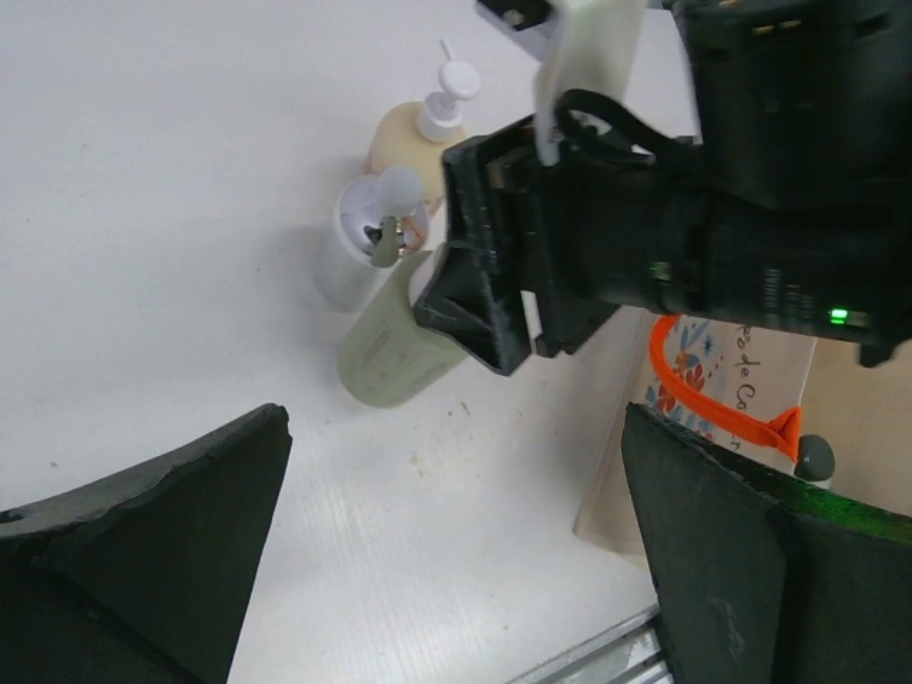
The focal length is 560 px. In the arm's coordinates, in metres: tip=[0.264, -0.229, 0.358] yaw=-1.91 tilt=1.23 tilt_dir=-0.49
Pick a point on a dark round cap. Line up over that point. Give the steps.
Dark round cap: pixel (814, 456)
Spot straight below the gripper: (293, 491)
Gap right in the picture ≈ 0.357 m
Gap up in the picture ≈ 0.026 m
Picture right, in the arm's axes = (cos(yaw), sin(yaw)) = (cos(-1.91), sin(-1.91)) = (-0.333, -0.943)
Picture up, in the arm's axes = (-sin(yaw), cos(yaw)) = (0.943, -0.333)
Move = gap right * picture right + gap up * picture up = 0.357 * (-0.333, -0.943) + 0.026 * (0.943, -0.333) = (-0.094, -0.345) m
New position = tip + move = (0.264, -0.229) + (-0.094, -0.345) = (0.170, -0.574) m
Length of the move = sqrt((-0.094)^2 + (-0.345)^2) = 0.358 m
Lined up before the move (within 0.02 m)? 0.358 >= 0.02, so no
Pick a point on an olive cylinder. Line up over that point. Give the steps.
Olive cylinder: pixel (392, 349)
Spot straight below the gripper: (293, 491)
Gap right in the picture ≈ 0.028 m
Gap up in the picture ≈ 0.073 m
Picture right, in the arm's axes = (cos(yaw), sin(yaw)) = (cos(-1.91), sin(-1.91)) = (-0.333, -0.943)
Picture up, in the arm's axes = (-sin(yaw), cos(yaw)) = (0.943, -0.333)
Move = gap right * picture right + gap up * picture up = 0.028 * (-0.333, -0.943) + 0.073 * (0.943, -0.333) = (0.060, -0.051) m
New position = tip + move = (0.264, -0.229) + (0.060, -0.051) = (0.324, -0.280) m
Length of the move = sqrt(0.060^2 + (-0.051)^2) = 0.079 m
Lined up before the move (within 0.02 m)? 0.079 >= 0.02, so no
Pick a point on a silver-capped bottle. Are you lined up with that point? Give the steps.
Silver-capped bottle: pixel (374, 228)
Spot straight below the gripper: (293, 491)
Gap right in the picture ≈ 0.020 m
Gap up in the picture ≈ 0.171 m
Picture right, in the arm's axes = (cos(yaw), sin(yaw)) = (cos(-1.91), sin(-1.91)) = (-0.333, -0.943)
Picture up, in the arm's axes = (-sin(yaw), cos(yaw)) = (0.943, -0.333)
Move = gap right * picture right + gap up * picture up = 0.020 * (-0.333, -0.943) + 0.171 * (0.943, -0.333) = (0.155, -0.076) m
New position = tip + move = (0.264, -0.229) + (0.155, -0.076) = (0.419, -0.305) m
Length of the move = sqrt(0.155^2 + (-0.076)^2) = 0.173 m
Lined up (within 0.02 m)? 0.173 >= 0.02, so no
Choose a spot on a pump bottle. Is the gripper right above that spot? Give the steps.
Pump bottle: pixel (413, 136)
Spot straight below the gripper: (293, 491)
Gap right in the picture ≈ 0.045 m
Gap up in the picture ≈ 0.252 m
Picture right, in the arm's axes = (cos(yaw), sin(yaw)) = (cos(-1.91), sin(-1.91)) = (-0.333, -0.943)
Picture up, in the arm's axes = (-sin(yaw), cos(yaw)) = (0.943, -0.333)
Move = gap right * picture right + gap up * picture up = 0.045 * (-0.333, -0.943) + 0.252 * (0.943, -0.333) = (0.223, -0.126) m
New position = tip + move = (0.264, -0.229) + (0.223, -0.126) = (0.487, -0.355) m
Length of the move = sqrt(0.223^2 + (-0.126)^2) = 0.256 m
Lined up (within 0.02 m)? 0.256 >= 0.02, so no
